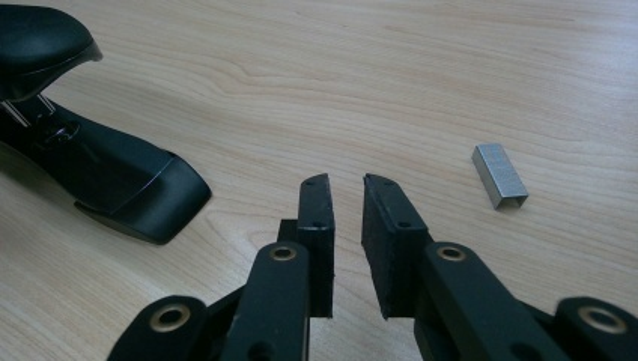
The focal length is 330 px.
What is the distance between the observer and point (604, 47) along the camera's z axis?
0.792 ft

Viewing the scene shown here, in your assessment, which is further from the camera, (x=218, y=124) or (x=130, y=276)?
(x=218, y=124)

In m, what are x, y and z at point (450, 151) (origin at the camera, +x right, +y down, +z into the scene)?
(0.075, -0.016, 0.186)

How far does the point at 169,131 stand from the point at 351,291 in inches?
6.28

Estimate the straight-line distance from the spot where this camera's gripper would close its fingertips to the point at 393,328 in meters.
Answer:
0.058

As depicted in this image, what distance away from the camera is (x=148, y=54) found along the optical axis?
28.9cm

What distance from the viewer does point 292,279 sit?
61 millimetres

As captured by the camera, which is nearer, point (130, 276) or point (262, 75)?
point (130, 276)

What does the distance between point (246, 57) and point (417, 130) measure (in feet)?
0.518

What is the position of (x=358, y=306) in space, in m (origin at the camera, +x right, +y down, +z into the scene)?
(0.017, 0.052, 0.135)

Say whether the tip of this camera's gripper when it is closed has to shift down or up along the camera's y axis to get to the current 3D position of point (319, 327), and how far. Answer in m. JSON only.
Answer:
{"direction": "down", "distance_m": 0.052}

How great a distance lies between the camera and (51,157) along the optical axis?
0.615 feet

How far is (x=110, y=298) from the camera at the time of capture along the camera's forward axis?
0.145 m

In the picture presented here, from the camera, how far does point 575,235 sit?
0.147m

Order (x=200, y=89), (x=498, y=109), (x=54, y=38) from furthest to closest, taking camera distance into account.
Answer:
(x=200, y=89)
(x=498, y=109)
(x=54, y=38)

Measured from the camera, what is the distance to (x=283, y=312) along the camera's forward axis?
5.3 centimetres

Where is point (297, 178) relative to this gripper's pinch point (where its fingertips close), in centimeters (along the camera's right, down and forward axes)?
(-2.1, -0.8, 7.0)

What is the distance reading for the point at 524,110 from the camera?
20.4 cm

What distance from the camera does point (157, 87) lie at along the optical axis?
0.253 metres

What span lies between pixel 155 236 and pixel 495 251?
0.158 metres

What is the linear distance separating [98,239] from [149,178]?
0.040 meters

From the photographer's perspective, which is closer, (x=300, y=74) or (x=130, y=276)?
(x=130, y=276)

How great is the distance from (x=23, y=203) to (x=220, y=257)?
129 mm

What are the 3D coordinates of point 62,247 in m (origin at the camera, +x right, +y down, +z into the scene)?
(-0.130, 0.034, 0.165)

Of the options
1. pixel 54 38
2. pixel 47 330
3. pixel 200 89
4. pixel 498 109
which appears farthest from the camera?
pixel 200 89

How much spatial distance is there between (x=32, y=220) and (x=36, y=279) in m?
0.041

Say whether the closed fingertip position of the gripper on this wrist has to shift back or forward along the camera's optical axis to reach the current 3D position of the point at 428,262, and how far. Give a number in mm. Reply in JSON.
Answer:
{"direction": "back", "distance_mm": 44}
